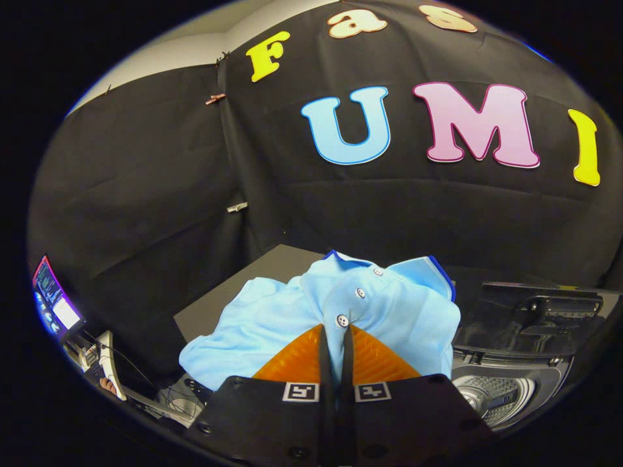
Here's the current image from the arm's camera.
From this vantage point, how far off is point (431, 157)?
Roughly 22.4 inches.
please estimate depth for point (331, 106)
Roughly 25.7 inches.
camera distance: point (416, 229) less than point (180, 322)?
No.
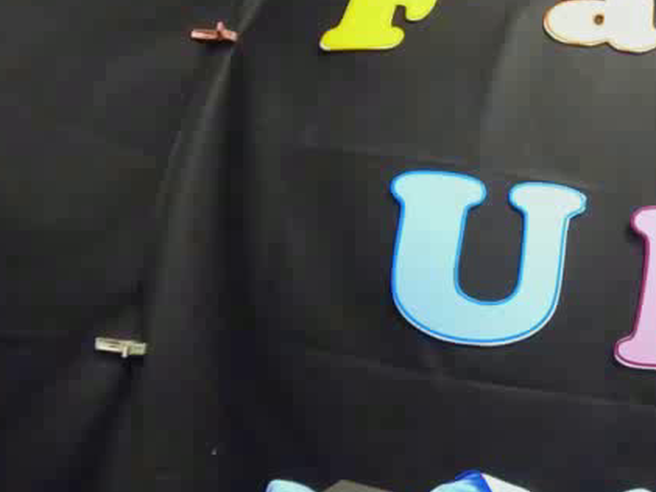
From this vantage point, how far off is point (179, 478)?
Roughly 37.8 inches.
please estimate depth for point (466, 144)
Roughly 34.3 inches.
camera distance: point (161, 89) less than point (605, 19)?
No.
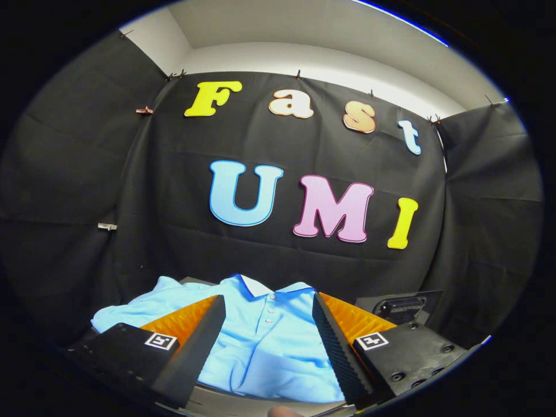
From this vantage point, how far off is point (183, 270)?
Roughly 31.1 inches.
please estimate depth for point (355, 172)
Roughly 34.9 inches.
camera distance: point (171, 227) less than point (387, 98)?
Yes.
